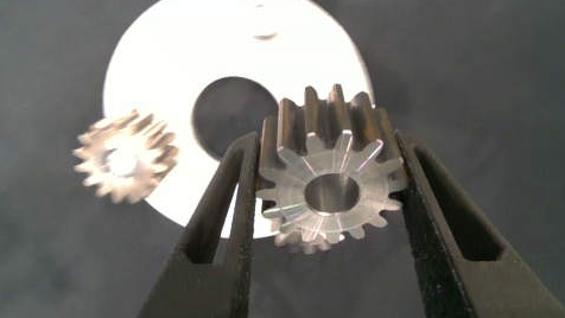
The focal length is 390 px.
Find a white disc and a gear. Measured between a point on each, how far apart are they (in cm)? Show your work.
White disc: at (234, 27), depth ≈ 18.5 cm
Gear: at (126, 152), depth ≈ 17.9 cm
Offset across the image ≈ 7.8 cm
Depth offset = 18.5 − 17.9 = 0.6 cm
Straight-line distance = √(offset across the image² + depth offset²) = √(7.8² + 0.6²) = 7.8 cm
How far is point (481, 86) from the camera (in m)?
0.197
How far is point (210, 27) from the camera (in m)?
0.185
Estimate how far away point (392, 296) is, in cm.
24.9
